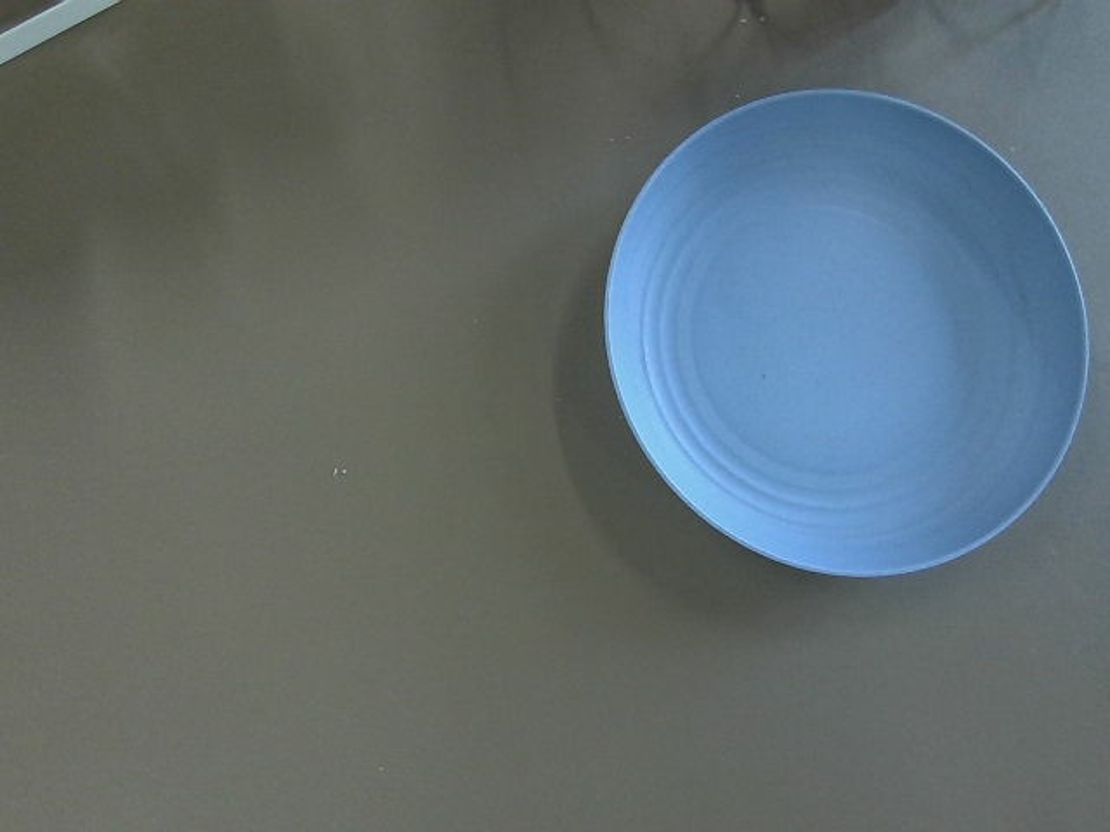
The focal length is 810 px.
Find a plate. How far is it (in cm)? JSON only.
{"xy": [848, 331], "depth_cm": 39.0}
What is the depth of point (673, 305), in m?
0.38
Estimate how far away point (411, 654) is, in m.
0.36
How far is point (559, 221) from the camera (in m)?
0.39
